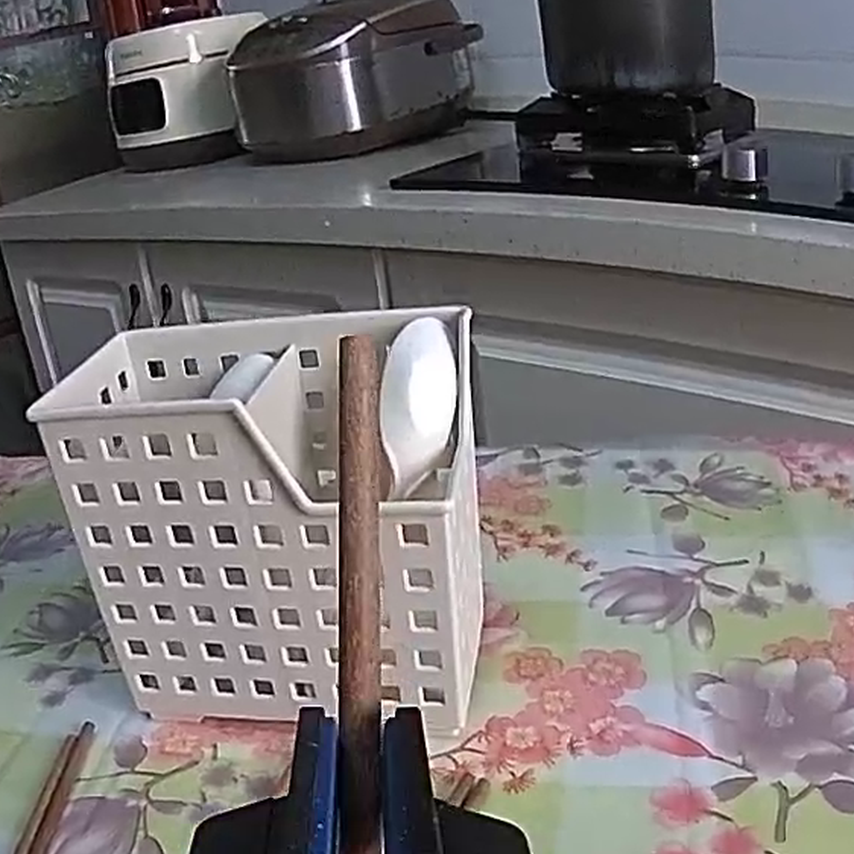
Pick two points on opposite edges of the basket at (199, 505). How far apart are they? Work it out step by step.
Physical span ≈ 16.0 cm
Edges: (248, 321), (265, 717)
Span in the image = √((265 − 248)² + (717 − 321)²) = 396 px
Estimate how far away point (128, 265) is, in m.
1.154
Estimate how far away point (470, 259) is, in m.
0.817
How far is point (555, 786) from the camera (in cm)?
33.1
